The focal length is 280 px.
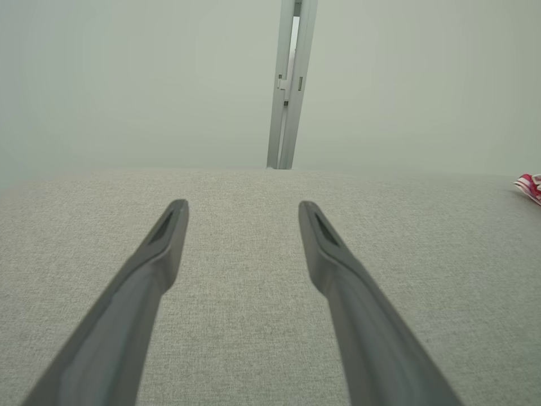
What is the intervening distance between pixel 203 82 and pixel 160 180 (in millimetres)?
388

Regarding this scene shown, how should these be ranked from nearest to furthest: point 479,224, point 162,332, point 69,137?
point 162,332, point 479,224, point 69,137

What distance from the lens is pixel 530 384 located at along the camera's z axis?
22.6cm

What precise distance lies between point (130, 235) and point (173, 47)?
0.546 m

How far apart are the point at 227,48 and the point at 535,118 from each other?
0.955m

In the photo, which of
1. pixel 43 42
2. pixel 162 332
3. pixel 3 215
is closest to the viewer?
pixel 162 332

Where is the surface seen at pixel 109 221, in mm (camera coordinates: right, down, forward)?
(-198, 23, 316)

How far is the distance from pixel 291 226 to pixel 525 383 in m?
0.235

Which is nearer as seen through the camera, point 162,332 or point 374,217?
point 162,332

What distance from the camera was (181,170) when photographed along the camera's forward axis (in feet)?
1.533

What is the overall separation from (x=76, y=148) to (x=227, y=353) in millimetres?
775

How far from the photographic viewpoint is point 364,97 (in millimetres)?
776

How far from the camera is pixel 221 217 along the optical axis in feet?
1.134

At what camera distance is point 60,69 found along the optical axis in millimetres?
608

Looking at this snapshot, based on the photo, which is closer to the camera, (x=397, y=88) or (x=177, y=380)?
(x=177, y=380)

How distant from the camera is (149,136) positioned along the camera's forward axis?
736 millimetres

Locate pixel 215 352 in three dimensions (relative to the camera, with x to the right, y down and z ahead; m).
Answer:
(-0.042, 0.114, 0.208)

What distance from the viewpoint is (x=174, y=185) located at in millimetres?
411

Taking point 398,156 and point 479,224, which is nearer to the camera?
point 479,224

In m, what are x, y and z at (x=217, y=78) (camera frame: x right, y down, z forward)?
(-0.137, -0.326, 0.691)

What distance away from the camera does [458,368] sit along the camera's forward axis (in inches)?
8.95

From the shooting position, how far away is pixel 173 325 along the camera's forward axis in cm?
21.9

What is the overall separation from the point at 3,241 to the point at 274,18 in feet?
2.268
